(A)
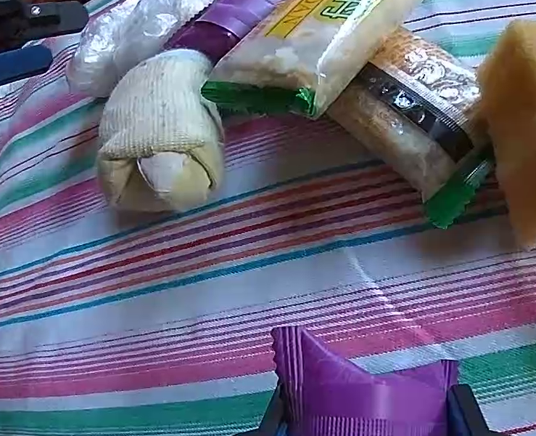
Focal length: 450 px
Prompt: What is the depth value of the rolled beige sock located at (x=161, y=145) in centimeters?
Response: 15.6 cm

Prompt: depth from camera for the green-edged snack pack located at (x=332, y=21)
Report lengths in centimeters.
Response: 14.8 cm

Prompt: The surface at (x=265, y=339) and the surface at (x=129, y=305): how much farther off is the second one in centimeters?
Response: 3.1 cm

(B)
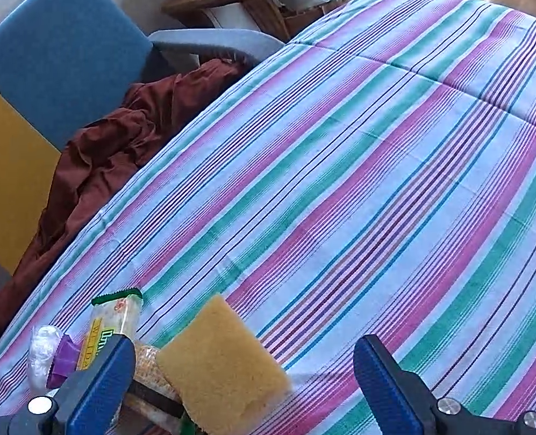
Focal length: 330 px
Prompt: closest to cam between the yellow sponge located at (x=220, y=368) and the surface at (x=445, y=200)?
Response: The yellow sponge located at (x=220, y=368)

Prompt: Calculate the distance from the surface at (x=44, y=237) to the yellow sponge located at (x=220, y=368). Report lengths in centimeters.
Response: 50.6 cm

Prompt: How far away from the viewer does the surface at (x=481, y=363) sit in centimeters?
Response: 13.7 cm

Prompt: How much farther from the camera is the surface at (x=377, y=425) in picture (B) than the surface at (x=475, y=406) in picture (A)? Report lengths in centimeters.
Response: 5.4 cm

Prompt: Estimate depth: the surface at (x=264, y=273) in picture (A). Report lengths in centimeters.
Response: 16.1 cm

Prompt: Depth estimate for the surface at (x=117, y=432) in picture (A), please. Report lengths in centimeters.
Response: 15.8 cm

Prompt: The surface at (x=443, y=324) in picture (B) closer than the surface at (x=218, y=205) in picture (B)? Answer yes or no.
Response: Yes

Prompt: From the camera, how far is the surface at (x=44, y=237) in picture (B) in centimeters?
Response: 49.2 cm

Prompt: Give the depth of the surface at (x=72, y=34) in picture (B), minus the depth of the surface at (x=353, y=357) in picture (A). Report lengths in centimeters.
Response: 50.1 cm

